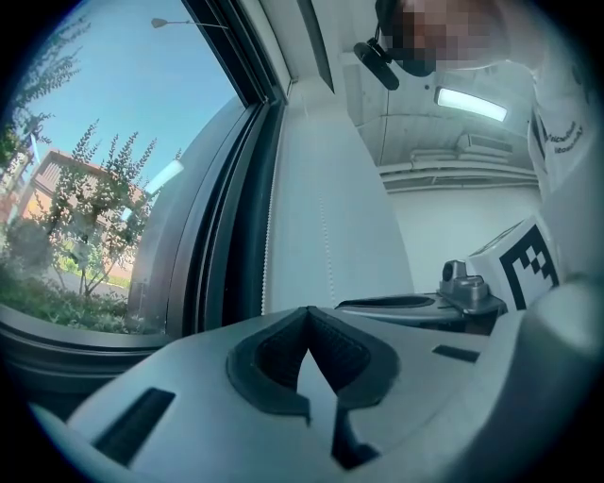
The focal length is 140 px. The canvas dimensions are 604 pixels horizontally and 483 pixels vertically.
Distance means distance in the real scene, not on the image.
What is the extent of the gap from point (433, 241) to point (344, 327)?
2053mm

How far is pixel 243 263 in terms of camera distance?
0.701 ft

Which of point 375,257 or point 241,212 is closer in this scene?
point 375,257

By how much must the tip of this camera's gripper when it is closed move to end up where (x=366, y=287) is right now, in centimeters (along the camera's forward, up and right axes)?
(7.3, -1.2, 7.9)

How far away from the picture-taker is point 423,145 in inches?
52.35

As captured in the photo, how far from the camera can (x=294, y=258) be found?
0.231 m

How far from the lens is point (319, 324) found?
0.287ft

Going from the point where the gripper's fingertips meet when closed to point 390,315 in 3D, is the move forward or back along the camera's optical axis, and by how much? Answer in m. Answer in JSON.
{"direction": "back", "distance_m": 0.026}

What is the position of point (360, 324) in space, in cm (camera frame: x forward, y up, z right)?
(7.1, -4.8, 3.2)

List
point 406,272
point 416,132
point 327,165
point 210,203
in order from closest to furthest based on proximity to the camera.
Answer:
point 406,272, point 210,203, point 327,165, point 416,132

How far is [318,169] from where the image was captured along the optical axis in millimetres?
290

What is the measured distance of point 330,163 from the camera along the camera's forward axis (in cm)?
28.7

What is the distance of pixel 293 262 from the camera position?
0.229 metres

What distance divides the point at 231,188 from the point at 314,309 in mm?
236

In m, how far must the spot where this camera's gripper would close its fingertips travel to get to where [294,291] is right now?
0.106

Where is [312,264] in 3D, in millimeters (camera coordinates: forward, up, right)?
(219, -38, 14)

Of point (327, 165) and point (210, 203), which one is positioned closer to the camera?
point (210, 203)

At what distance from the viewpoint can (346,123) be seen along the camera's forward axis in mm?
328

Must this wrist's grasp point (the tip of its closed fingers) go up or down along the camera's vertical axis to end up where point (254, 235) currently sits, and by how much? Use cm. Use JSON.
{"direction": "up", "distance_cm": 6.2}

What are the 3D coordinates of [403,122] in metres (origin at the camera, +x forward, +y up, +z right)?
(1.130, 1.340, 1.127)

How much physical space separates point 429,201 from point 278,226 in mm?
2283

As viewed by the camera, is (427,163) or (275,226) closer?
(275,226)

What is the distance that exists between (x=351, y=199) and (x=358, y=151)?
0.137 metres

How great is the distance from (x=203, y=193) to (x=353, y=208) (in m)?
0.272

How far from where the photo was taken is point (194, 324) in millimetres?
144

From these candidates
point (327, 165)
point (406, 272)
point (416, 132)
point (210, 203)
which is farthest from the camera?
point (416, 132)

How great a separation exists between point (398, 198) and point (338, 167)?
1938 millimetres
